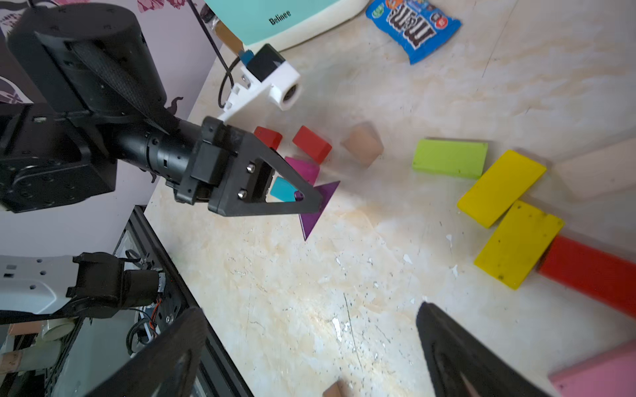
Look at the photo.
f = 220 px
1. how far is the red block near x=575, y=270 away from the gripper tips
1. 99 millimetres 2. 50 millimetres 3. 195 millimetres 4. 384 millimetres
3.
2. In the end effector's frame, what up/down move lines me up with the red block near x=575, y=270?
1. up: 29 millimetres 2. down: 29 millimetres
2.
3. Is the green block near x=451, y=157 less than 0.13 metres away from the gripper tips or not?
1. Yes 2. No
2.
